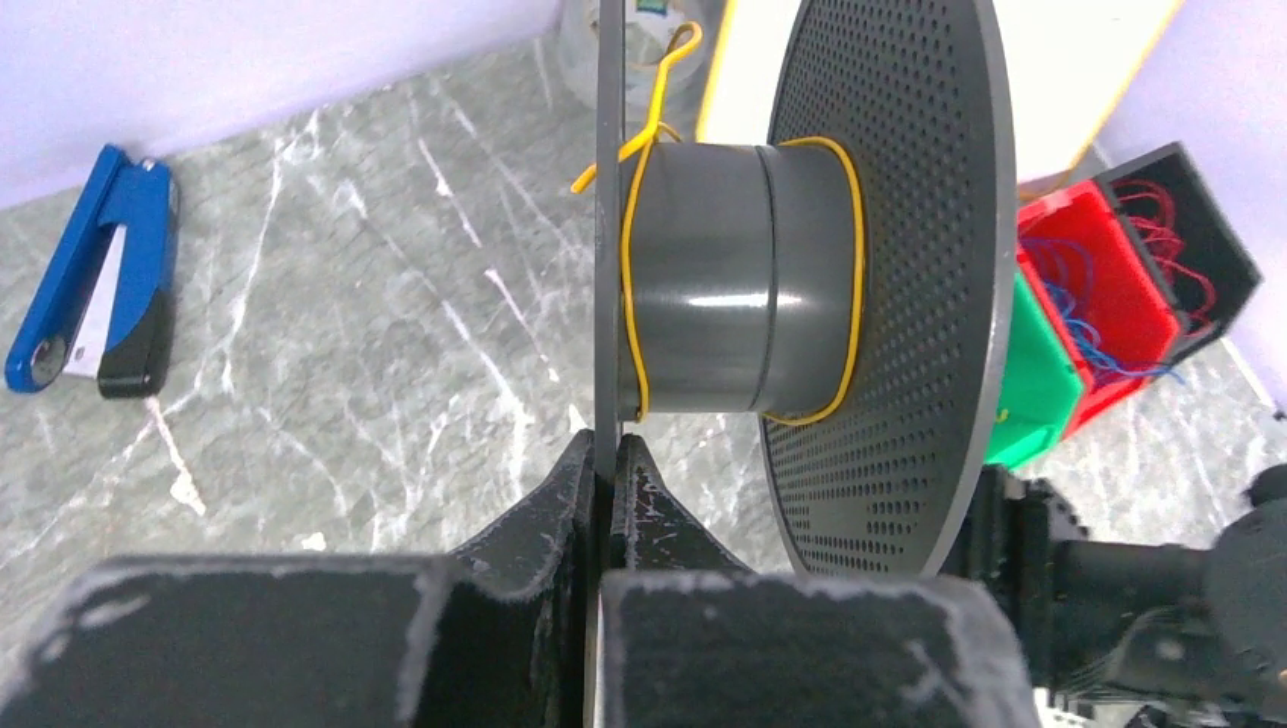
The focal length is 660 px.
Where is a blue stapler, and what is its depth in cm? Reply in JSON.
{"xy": [93, 273], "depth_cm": 38.1}
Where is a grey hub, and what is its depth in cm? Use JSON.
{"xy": [714, 273], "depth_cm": 15.9}
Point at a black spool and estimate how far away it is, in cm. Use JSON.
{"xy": [897, 273], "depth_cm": 14.3}
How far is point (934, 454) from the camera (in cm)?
12.9
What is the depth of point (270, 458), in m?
0.400
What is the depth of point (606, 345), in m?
0.113
